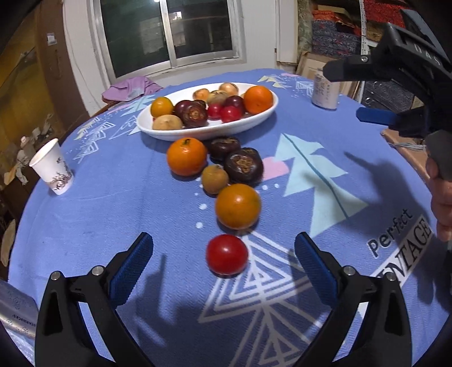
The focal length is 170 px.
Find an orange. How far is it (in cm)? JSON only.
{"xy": [237, 204], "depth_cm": 12.9}
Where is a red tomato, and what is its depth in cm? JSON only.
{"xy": [226, 253], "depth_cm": 10.8}
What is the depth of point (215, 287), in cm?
11.5
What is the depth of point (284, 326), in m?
0.09
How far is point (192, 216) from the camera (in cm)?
16.2
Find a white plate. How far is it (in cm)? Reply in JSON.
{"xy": [215, 129], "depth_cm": 19.9}
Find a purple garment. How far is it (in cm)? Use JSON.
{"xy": [127, 89], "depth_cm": 85.4}
